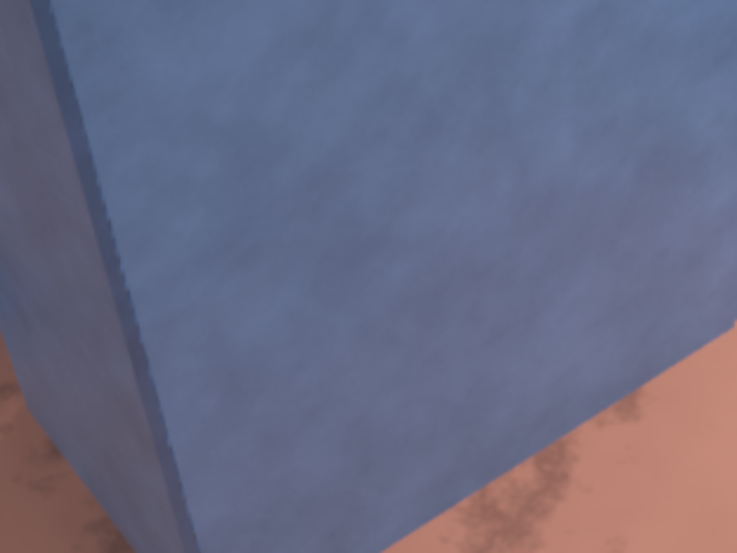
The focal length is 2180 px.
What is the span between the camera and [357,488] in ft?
4.447

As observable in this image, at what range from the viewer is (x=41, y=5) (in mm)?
970

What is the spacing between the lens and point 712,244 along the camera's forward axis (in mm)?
1428

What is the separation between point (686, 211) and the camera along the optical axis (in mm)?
1385

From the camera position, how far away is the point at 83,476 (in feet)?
4.795

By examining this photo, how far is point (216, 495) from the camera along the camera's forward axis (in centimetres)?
127.1

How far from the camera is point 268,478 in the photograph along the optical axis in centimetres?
129.2

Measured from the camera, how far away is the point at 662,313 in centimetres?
144.4

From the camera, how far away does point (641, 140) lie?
4.292 ft
